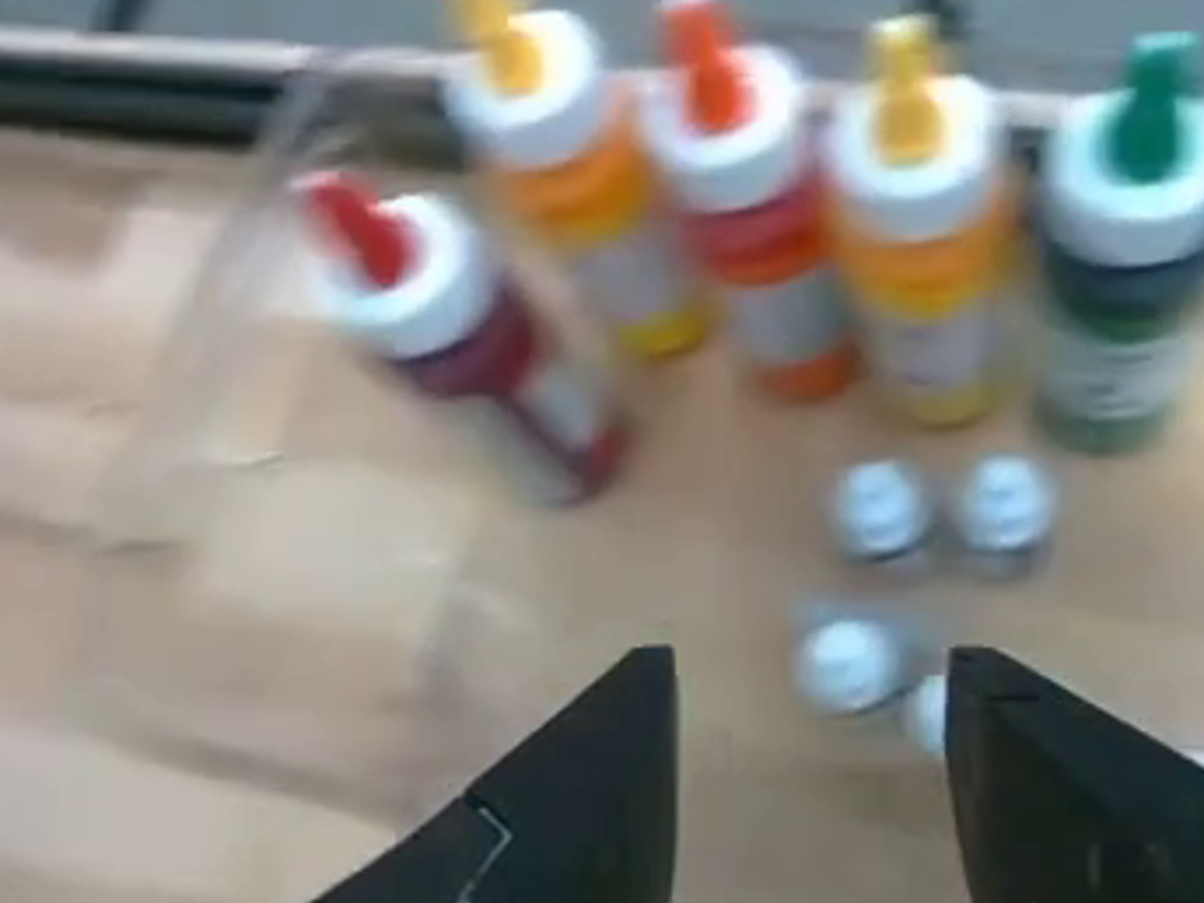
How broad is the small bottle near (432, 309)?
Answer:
1.1 inches wide.
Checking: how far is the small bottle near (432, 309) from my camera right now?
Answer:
It's 8.4 inches away.
